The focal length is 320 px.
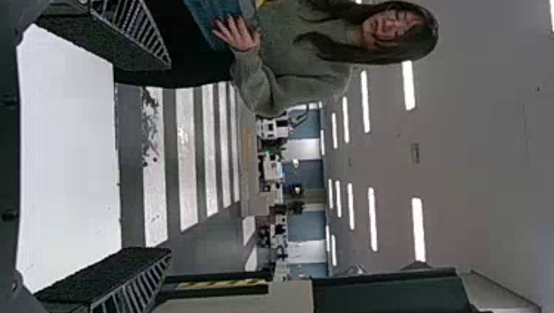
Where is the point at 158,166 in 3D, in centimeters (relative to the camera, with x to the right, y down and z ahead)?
(-97.1, 7.9, 267.6)

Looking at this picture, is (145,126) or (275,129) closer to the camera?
(145,126)

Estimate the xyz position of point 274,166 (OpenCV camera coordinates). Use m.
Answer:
(-0.071, 0.257, 8.590)

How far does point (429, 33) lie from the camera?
1039 mm

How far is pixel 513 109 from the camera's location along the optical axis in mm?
2226

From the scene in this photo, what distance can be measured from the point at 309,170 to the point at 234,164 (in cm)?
356.8

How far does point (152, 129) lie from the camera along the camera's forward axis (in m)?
2.602

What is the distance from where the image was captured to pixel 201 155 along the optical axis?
12.926 feet

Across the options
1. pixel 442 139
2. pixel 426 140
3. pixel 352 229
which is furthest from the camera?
pixel 352 229

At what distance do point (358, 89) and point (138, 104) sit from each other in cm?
569.3

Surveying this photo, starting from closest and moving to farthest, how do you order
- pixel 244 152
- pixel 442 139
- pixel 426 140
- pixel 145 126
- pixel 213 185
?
pixel 145 126 → pixel 442 139 → pixel 426 140 → pixel 213 185 → pixel 244 152

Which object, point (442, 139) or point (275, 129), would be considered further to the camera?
point (275, 129)

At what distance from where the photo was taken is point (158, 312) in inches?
96.31

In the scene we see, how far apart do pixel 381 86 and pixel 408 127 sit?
1.420 m

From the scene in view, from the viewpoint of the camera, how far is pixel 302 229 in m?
9.420

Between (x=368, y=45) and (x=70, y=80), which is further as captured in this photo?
(x=368, y=45)

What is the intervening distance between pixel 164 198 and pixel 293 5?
2170mm

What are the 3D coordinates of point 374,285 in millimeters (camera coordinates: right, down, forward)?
(467, 620, 1515)

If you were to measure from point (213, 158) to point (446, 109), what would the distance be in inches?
117.73

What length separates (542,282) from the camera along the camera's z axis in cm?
202.4

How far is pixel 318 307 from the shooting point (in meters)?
1.492

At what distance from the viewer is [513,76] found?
7.245ft

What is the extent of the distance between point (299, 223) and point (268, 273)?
6.908 m
